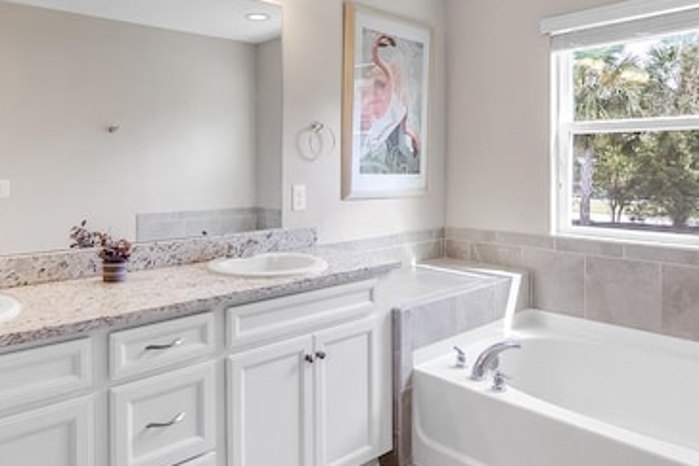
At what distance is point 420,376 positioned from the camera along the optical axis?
7.89 feet

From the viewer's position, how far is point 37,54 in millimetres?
1715

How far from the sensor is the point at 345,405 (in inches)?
85.2

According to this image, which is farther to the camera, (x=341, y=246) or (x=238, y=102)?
(x=341, y=246)

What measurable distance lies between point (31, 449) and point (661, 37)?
2.92 meters

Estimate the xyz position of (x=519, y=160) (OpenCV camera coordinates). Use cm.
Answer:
(92, -41, 307)

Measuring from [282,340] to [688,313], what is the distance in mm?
1842

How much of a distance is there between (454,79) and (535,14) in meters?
0.58

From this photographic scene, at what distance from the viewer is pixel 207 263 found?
220 cm

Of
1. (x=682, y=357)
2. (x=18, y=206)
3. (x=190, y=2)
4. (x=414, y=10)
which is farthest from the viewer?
(x=414, y=10)

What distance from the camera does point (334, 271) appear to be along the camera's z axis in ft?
6.74

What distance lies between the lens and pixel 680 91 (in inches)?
102

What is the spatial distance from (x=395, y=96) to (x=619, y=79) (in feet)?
3.62

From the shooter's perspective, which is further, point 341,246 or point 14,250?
point 341,246

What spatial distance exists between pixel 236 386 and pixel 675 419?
1.92 metres

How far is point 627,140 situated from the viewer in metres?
2.78

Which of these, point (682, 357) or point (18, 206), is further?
point (682, 357)

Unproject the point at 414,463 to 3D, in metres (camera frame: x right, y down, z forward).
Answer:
(0.26, 0.95, 2.46)

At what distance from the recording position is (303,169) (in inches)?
102

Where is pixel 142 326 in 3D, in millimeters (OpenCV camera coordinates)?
(-582, 257, 1533)

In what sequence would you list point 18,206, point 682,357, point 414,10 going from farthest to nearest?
1. point 414,10
2. point 682,357
3. point 18,206

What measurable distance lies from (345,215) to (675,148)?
1559 millimetres

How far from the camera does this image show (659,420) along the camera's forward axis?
2.60m
